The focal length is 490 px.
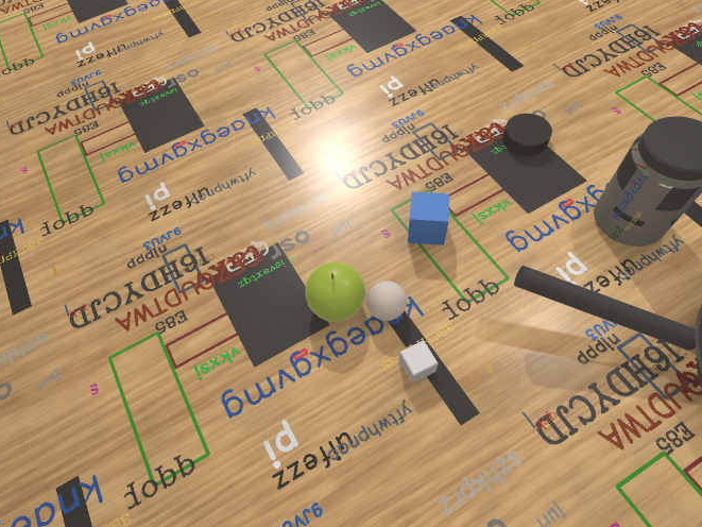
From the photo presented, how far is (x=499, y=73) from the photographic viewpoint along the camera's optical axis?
0.732 meters

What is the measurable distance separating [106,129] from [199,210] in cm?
22.8

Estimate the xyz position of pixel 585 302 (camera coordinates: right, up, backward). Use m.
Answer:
(0.222, -0.037, -0.471)

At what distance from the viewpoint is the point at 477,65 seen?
74.4 centimetres

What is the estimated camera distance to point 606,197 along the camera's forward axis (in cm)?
55.5

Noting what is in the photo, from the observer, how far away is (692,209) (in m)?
0.592

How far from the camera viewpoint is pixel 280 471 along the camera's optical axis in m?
0.463

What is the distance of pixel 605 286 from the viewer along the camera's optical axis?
0.546 meters

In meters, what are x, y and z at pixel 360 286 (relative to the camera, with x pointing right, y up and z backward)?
(0.010, -0.024, -0.510)

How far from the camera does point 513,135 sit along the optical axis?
0.641 meters

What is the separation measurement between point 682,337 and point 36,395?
65.2cm

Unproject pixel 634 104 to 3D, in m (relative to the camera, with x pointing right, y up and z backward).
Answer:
(0.385, 0.215, -0.684)

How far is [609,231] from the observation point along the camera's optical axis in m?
0.566

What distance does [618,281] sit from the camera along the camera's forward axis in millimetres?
549
